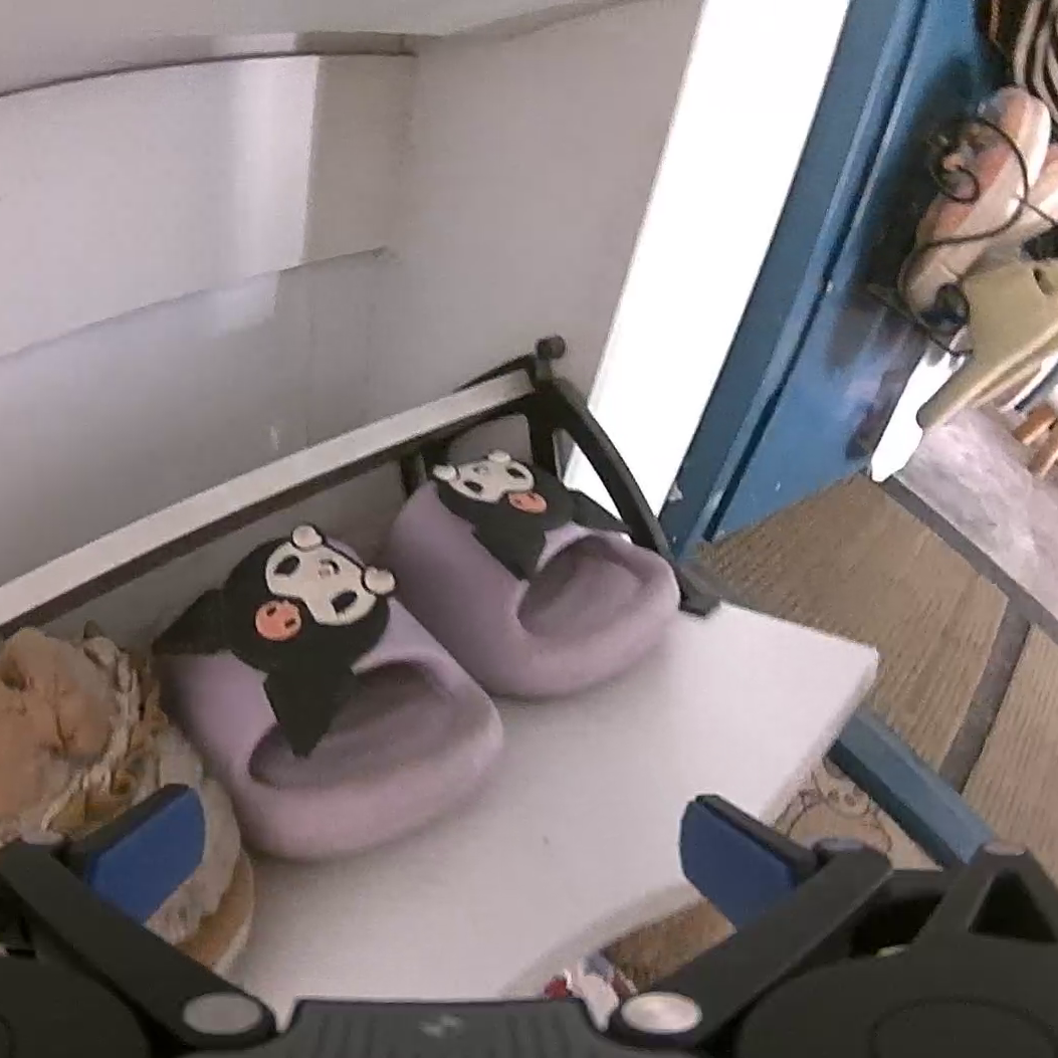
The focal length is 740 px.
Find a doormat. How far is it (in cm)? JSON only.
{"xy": [987, 686], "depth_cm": 74.8}
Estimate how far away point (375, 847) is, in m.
0.23
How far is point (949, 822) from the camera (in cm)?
53.7
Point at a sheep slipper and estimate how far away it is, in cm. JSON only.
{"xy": [529, 583], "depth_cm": 27.6}
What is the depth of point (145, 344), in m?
0.32
